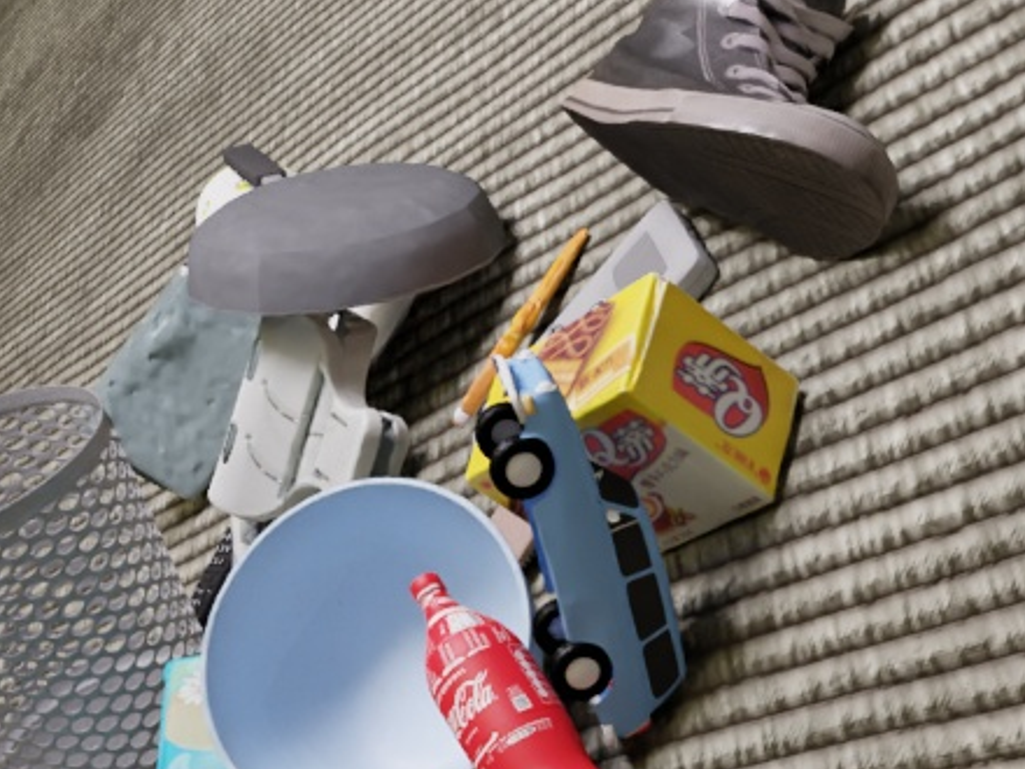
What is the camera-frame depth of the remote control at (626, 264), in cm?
100.9
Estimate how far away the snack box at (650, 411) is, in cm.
86.1
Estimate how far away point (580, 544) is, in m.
0.776
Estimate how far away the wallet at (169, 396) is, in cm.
134.7
